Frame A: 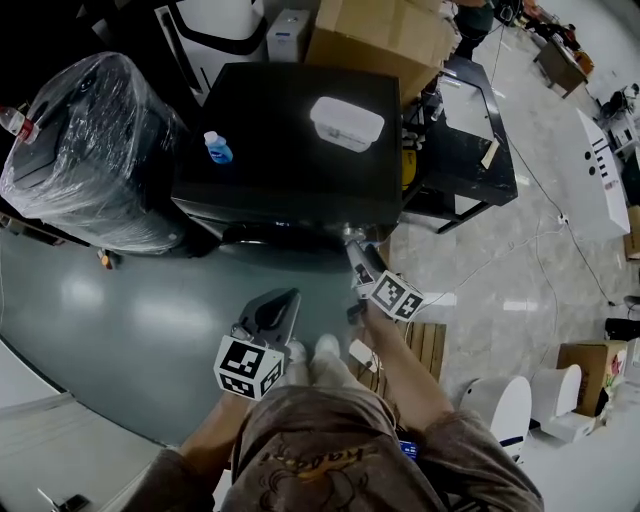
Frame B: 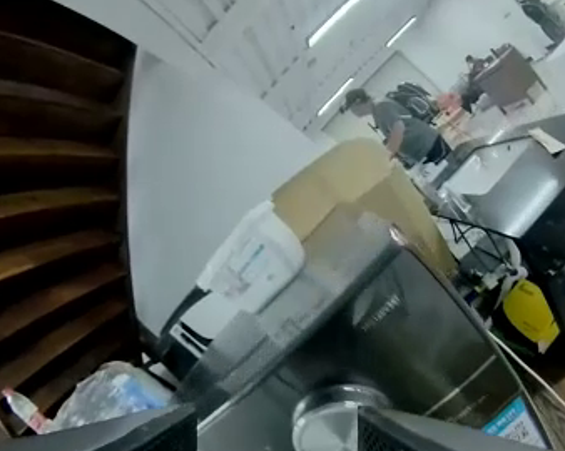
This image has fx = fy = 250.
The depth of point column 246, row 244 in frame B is 31.5cm.
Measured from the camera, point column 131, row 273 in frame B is 168.1cm away.
